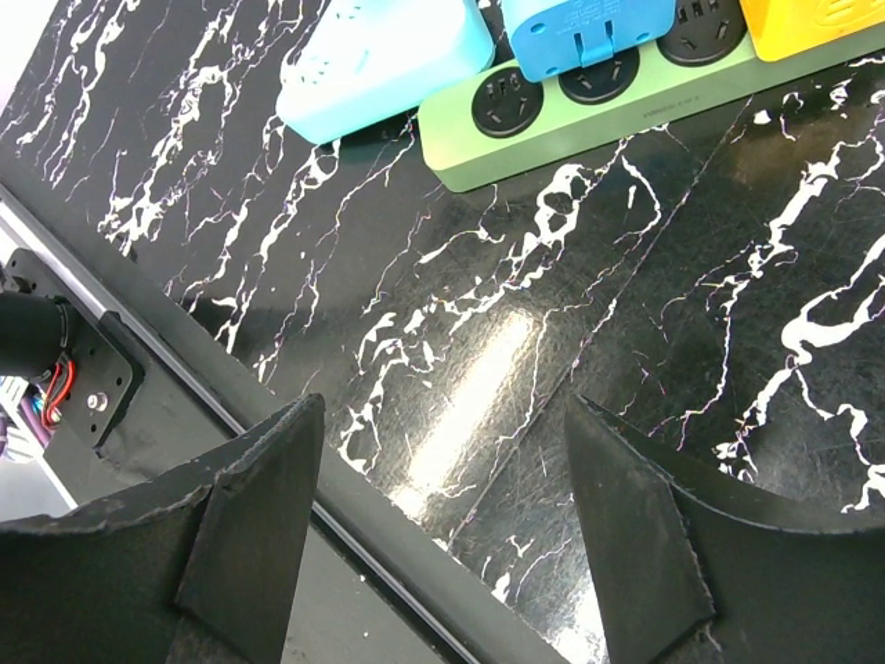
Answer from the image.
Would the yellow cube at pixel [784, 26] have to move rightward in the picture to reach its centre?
No.

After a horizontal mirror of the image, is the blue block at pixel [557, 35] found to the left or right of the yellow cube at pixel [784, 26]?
Right.

